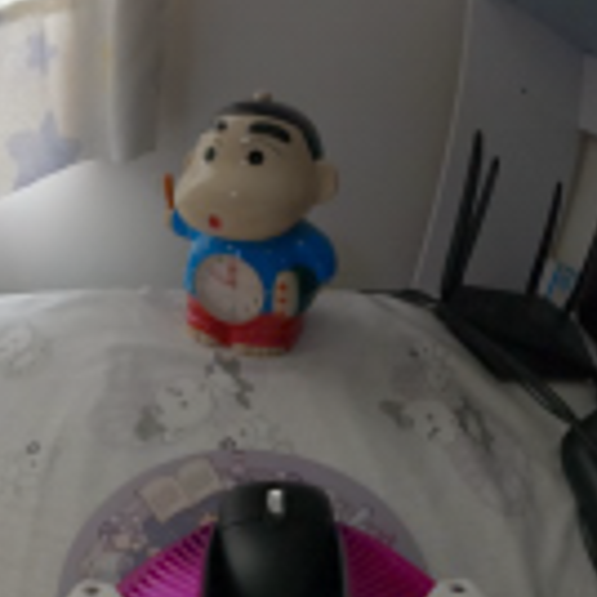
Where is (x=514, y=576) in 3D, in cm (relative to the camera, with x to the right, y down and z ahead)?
(15.6, 18.1, 18.5)

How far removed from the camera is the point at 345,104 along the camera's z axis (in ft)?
1.82

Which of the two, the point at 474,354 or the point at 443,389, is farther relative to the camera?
the point at 474,354

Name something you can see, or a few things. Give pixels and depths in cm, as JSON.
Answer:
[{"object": "black computer mouse", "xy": [265, 594], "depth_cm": 9.6}, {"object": "cartoon boy figurine", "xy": [256, 224], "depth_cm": 27.9}, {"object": "white patterned tabletop", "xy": [51, 438], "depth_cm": 24.0}]

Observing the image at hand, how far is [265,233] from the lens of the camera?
0.29 metres

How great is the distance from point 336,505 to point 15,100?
0.62 m

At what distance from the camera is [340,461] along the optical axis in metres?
0.26

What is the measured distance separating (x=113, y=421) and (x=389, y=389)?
0.24 meters

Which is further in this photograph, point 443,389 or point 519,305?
point 519,305

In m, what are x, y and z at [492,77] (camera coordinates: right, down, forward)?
(0.313, -0.382, 0.497)

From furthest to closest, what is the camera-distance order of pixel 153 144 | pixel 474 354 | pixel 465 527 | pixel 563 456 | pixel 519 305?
pixel 153 144
pixel 519 305
pixel 474 354
pixel 563 456
pixel 465 527

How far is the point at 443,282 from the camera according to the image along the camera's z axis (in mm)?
443

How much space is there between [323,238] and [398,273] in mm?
402

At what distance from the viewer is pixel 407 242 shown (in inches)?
26.67

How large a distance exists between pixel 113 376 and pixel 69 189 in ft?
1.41

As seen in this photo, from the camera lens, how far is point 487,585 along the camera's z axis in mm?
181

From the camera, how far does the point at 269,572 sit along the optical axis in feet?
0.34

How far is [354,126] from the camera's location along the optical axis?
1.884ft
